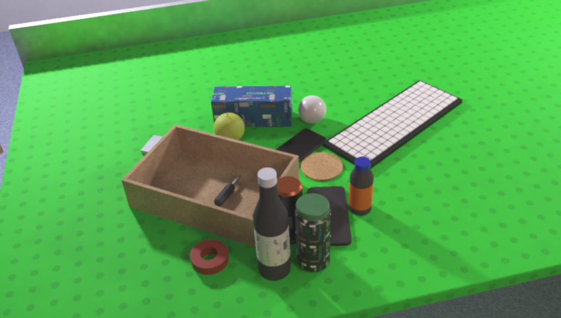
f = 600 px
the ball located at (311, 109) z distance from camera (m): 1.39
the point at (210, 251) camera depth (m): 1.13
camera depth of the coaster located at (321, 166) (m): 1.30
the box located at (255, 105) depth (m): 1.39
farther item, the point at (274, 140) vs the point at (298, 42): point at (298, 42)
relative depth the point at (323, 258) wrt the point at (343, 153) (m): -0.26
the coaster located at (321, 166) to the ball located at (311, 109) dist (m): 0.16
